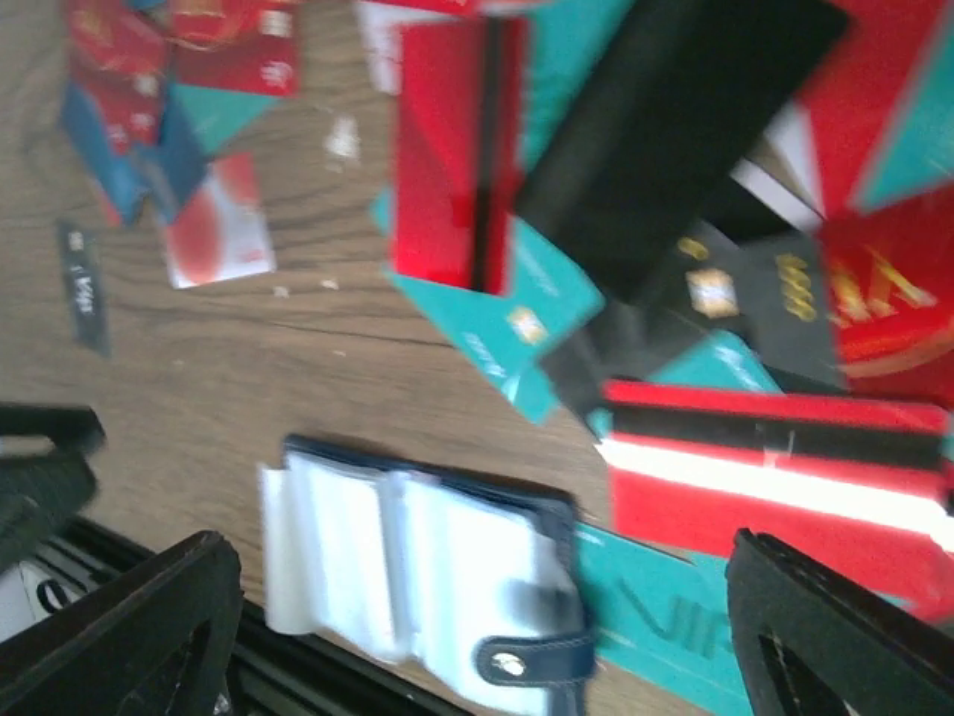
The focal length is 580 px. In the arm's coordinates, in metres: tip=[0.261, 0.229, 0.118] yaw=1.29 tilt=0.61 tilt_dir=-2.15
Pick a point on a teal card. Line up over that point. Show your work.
Teal card: pixel (219, 112)
Going straight down, the gripper lands at: (668, 400)
Offset right in the picture ≈ -0.207 m
Offset up in the picture ≈ 0.096 m
Picture right, in the arm's axes = (cos(yaw), sin(yaw)) = (cos(1.29), sin(1.29)) = (0.277, 0.961)
Picture up, in the arm's axes = (-sin(yaw), cos(yaw)) = (-0.961, 0.277)
Move = offset right * picture right + offset up * picture up = -0.207 * (0.277, 0.961) + 0.096 * (-0.961, 0.277) = (-0.150, -0.172) m
Goal = tip + move = (0.261, 0.229) + (-0.150, -0.172) = (0.111, 0.057) m
Distance to move = sqrt((-0.150)^2 + (-0.172)^2) = 0.228 m
Lined up before moving (within 0.02 m)? 0.228 >= 0.02, so no
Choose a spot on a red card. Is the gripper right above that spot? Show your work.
Red card: pixel (458, 105)
Going straight down, the gripper lands at: (668, 400)
Offset right in the picture ≈ -0.075 m
Offset up in the picture ≈ 0.089 m
Picture right, in the arm's axes = (cos(yaw), sin(yaw)) = (cos(1.29), sin(1.29)) = (0.277, 0.961)
Picture up, in the arm's axes = (-sin(yaw), cos(yaw)) = (-0.961, 0.277)
Move = offset right * picture right + offset up * picture up = -0.075 * (0.277, 0.961) + 0.089 * (-0.961, 0.277) = (-0.106, -0.047) m
Goal = tip + move = (0.261, 0.229) + (-0.106, -0.047) = (0.155, 0.182) m
Distance to move = sqrt((-0.106)^2 + (-0.047)^2) = 0.116 m
Lined up (within 0.02 m)? 0.116 >= 0.02, so no
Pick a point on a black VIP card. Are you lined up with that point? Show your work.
Black VIP card: pixel (78, 245)
Going straight down, the gripper lands at: (668, 400)
Offset right in the picture ≈ -0.374 m
Offset up in the picture ≈ 0.031 m
Picture right, in the arm's axes = (cos(yaw), sin(yaw)) = (cos(1.29), sin(1.29)) = (0.277, 0.961)
Picture up, in the arm's axes = (-sin(yaw), cos(yaw)) = (-0.961, 0.277)
Move = offset right * picture right + offset up * picture up = -0.374 * (0.277, 0.961) + 0.031 * (-0.961, 0.277) = (-0.133, -0.351) m
Goal = tip + move = (0.261, 0.229) + (-0.133, -0.351) = (0.128, -0.122) m
Distance to move = sqrt((-0.133)^2 + (-0.351)^2) = 0.375 m
Lined up (within 0.02 m)? 0.375 >= 0.02, so no
